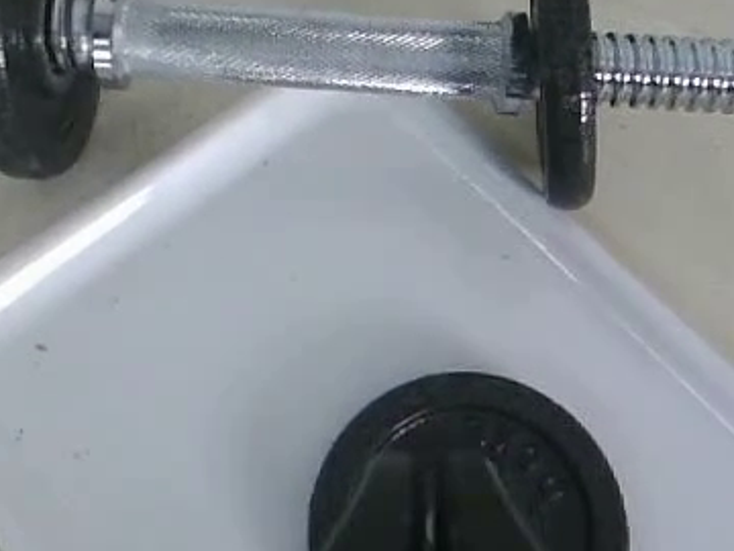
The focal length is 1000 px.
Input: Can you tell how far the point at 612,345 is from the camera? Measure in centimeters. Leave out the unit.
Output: 32.1
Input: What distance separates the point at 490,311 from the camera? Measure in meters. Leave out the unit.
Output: 0.326
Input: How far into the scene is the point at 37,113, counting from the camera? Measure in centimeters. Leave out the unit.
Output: 30.1
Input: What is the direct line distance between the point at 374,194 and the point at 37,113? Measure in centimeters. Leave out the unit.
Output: 10.8
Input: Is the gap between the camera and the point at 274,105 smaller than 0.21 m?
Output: nope
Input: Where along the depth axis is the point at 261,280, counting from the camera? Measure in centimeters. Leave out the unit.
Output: 32.9
